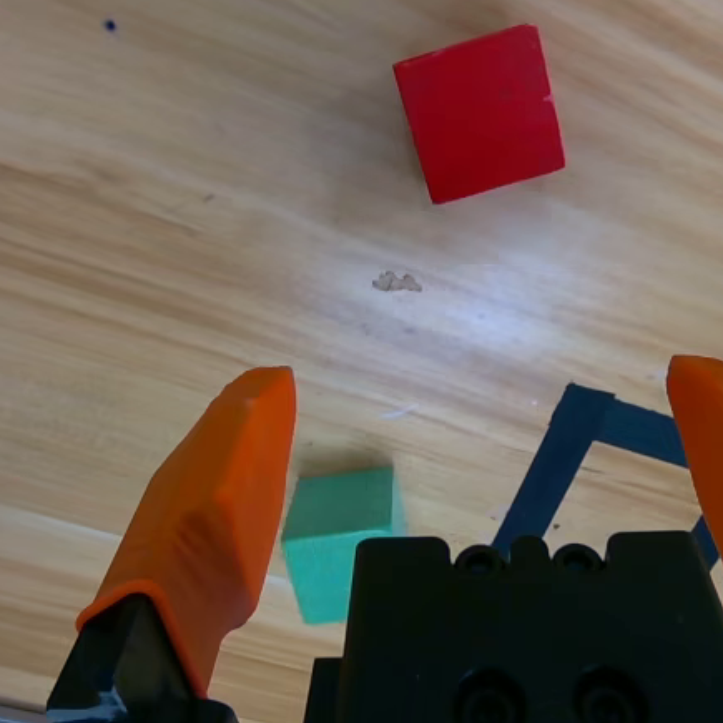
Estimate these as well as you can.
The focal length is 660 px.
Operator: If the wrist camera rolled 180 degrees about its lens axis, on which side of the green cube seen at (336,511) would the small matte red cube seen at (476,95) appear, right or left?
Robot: left
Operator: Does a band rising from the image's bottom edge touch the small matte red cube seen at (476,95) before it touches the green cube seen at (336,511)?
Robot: no
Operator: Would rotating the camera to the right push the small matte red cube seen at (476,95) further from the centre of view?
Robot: no
